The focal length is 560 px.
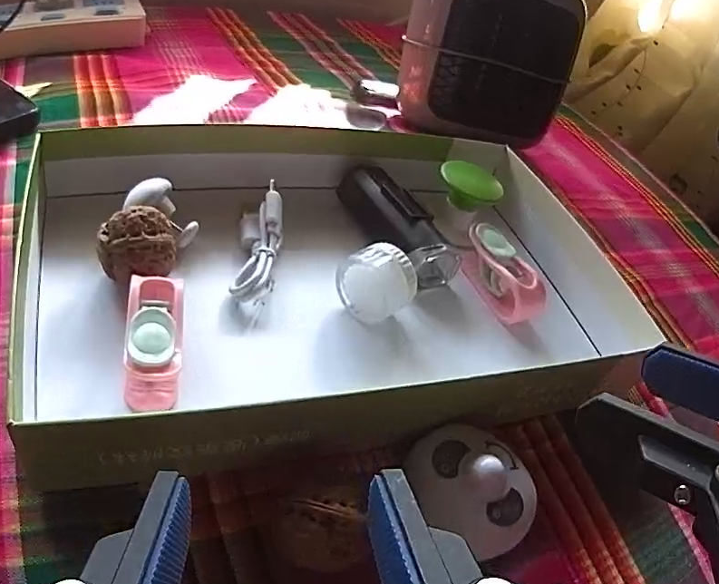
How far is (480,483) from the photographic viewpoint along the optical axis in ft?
0.510

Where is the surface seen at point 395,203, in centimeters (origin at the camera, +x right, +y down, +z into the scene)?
(1.6, -3.9, 24.6)

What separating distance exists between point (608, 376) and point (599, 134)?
0.393m

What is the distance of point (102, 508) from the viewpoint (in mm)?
137

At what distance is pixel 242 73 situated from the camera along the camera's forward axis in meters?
0.372

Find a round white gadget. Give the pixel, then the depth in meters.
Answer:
[478,490], 0.155 meters

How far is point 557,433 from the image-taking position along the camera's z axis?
0.684ft

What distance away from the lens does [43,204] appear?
21.2 centimetres

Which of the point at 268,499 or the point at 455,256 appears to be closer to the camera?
the point at 268,499

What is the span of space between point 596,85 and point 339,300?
57.4cm

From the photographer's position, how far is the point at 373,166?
0.267 meters

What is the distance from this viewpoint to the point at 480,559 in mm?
153

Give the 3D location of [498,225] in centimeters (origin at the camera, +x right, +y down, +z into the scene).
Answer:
(7.7, -3.7, 30.1)

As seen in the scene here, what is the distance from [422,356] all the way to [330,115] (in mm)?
194

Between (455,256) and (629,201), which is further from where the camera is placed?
(629,201)

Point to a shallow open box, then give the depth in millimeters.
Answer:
[61, 444], 118 millimeters

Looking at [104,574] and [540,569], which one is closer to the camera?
[104,574]

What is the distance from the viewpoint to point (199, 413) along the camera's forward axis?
127 mm

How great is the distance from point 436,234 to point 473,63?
156 millimetres
